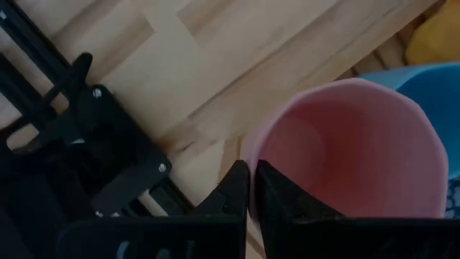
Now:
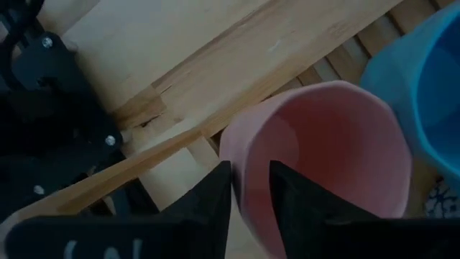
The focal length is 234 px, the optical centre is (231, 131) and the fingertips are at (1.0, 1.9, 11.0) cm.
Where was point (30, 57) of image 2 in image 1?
[81, 106]
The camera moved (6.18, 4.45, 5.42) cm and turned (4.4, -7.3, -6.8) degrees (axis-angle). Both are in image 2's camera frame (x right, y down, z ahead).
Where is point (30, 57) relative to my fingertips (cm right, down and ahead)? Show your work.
Same point in image 1: (81, 106)
Lens distortion: small
Corrected for the turn = (81, 106) rotated by (-4.4, 7.3, 6.8) degrees = (124, 111)
Parallax in x = 124 - 30 = 94 px
Pixels from centre = 124 - 231 = -107 px
Depth = (focal length · move right - pixels from centre · move ahead) / parallax = (234 · 6.18 - (-107) · 5.42) / 94 = (1446.12 - (-579.94)) / 94 = 2026.06 / 94 = 21.6 cm
Right of the camera ≈ -18.9 cm
Down from the camera ≈ -6.9 cm
Offset = (right, down, depth) - fingertips = (-18.9, -6.9, 21.6) - (1.0, 1.9, 11.0) = (-19.9, -8.8, 10.6) cm
Between the fingers? no
